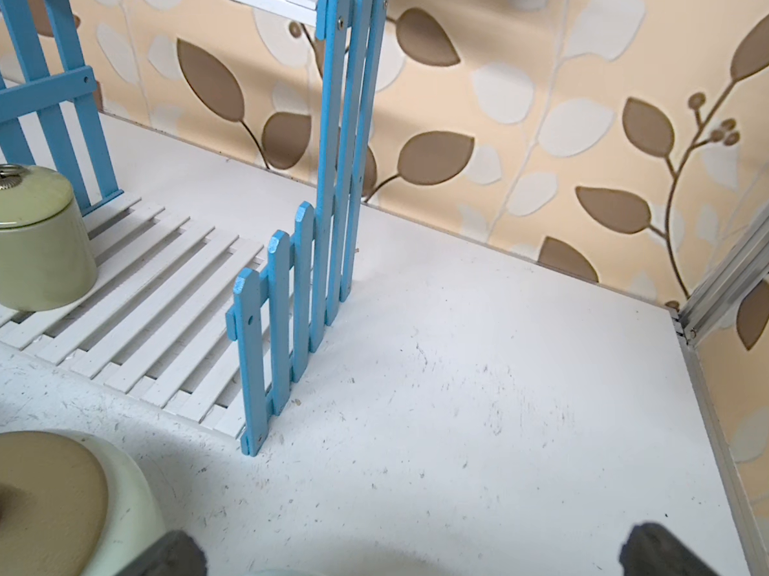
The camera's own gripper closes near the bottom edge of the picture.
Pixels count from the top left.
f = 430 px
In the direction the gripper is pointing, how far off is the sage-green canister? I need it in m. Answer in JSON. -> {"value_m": 0.256}
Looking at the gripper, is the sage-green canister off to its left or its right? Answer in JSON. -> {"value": "left"}
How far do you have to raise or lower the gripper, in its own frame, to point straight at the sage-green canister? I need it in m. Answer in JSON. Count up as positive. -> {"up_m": 0.006}
